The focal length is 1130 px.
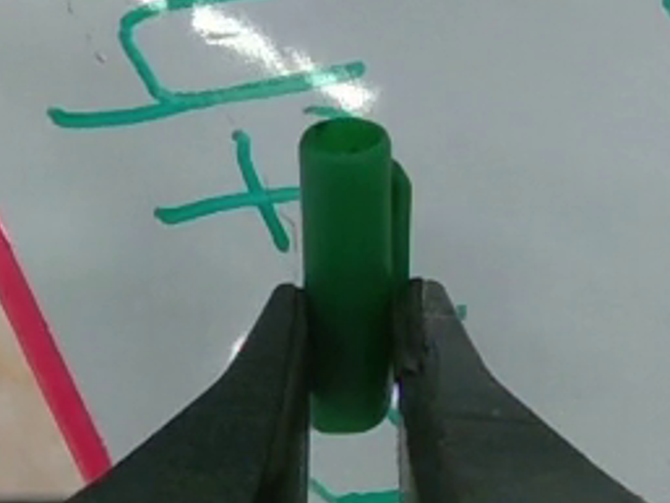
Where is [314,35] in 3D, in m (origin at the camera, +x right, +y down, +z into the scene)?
(-0.004, -0.044, 0.225)

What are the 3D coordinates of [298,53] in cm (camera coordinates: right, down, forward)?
(-0.7, -4.0, 22.4)

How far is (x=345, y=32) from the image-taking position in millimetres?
227

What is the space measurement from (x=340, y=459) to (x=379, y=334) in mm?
87

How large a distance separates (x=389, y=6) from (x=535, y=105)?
0.124 ft

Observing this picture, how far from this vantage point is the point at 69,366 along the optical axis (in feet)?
0.693

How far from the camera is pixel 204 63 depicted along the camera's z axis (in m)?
0.219

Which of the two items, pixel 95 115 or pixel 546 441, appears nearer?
pixel 546 441

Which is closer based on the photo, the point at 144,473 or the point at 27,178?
the point at 144,473

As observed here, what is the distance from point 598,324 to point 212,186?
8.7cm

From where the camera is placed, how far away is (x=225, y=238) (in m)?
0.219

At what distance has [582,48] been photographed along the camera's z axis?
0.790 feet

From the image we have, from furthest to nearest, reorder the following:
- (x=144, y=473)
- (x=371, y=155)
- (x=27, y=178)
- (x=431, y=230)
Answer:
(x=431, y=230)
(x=27, y=178)
(x=371, y=155)
(x=144, y=473)

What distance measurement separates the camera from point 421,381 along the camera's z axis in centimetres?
11.2

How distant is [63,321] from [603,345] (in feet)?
0.363

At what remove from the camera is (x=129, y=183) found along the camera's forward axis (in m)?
0.215

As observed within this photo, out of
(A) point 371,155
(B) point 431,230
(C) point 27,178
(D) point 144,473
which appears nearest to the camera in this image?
(D) point 144,473

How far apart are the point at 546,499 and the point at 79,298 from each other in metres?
0.143

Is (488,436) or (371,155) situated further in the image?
(371,155)

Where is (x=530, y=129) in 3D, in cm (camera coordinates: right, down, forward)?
(4.1, -2.6, 23.7)

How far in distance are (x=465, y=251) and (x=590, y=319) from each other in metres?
0.031

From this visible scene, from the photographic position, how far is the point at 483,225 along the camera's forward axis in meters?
0.233

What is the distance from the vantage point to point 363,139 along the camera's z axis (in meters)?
0.131
